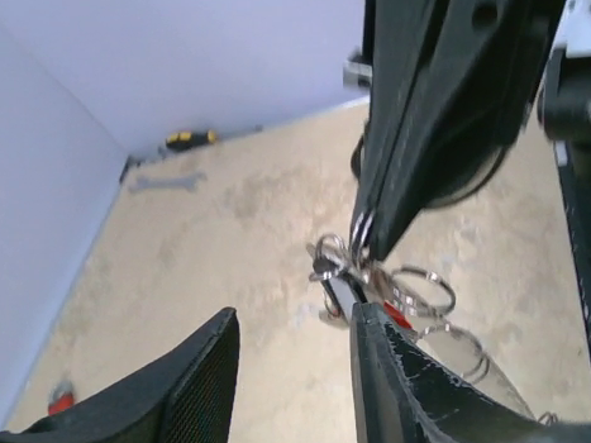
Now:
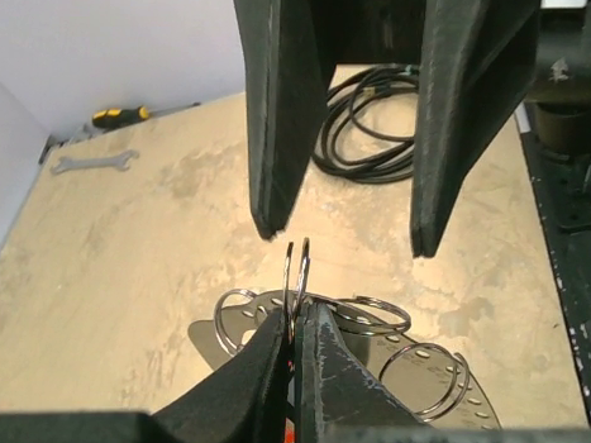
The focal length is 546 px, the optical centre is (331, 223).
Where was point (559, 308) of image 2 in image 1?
[585, 336]
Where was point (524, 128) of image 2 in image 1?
[562, 161]
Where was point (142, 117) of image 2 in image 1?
[210, 140]
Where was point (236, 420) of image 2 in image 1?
on the gripper
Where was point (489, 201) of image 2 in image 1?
[524, 230]
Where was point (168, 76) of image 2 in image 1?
[234, 103]
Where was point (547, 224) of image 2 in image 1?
[578, 254]
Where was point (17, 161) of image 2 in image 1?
[100, 180]
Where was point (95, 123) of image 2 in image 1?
[168, 145]
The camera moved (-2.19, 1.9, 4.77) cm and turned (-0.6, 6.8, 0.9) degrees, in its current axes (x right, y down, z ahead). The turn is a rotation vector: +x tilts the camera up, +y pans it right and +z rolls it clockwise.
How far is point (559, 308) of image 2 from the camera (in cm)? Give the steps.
Match in image 1: (585, 336)
Lens distortion: small
With the camera's turn undone = (585, 336) rotated by (0.6, -6.8, -0.9) degrees = (511, 322)
Disparity in x = 511 - 559 = -48 px
Pixels from centre = 511 - 331 = 180 px
Depth = (focal length * move right - pixels from centre * move ahead) / disparity = (546 * (-2.19) - 180 * 4.77) / (-48) = (-1195.74 - 858.6) / (-48) = -2054.34 / (-48) = 42.8 cm
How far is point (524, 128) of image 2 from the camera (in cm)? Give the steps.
Match in image 1: (562, 161)
Lens distortion: small
With the camera's turn undone = (562, 161) rotated by (0.6, -6.8, -0.9) degrees = (488, 155)
Disparity in x = 488 - 524 = -36 px
Pixels from centre = 488 - 331 = 157 px
Depth = (focal length * move right - pixels from centre * move ahead) / disparity = (546 * (-2.19) - 157 * 4.77) / (-36) = (-1195.74 - 748.89) / (-36) = -1944.63 / (-36) = 54.0 cm
